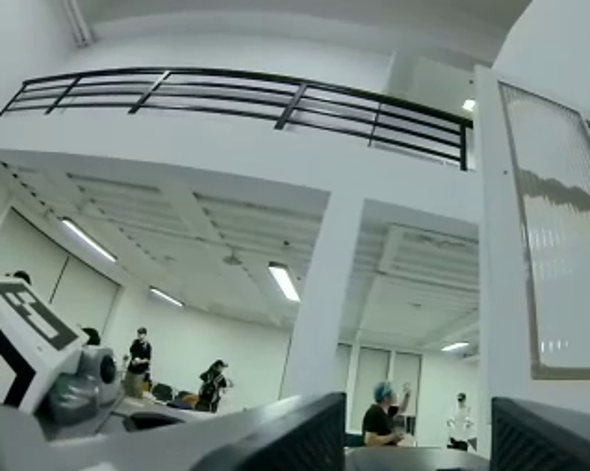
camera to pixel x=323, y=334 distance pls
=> 1337 millimetres
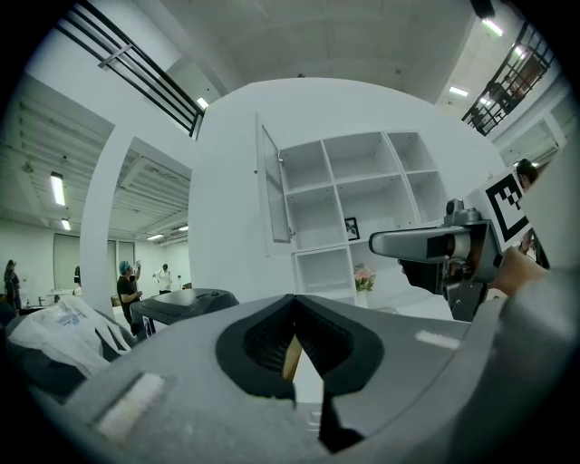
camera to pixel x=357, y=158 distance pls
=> 894 millimetres
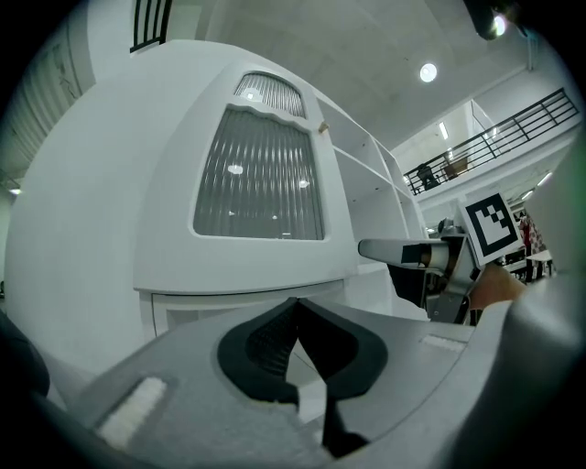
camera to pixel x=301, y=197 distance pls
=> 216 millimetres
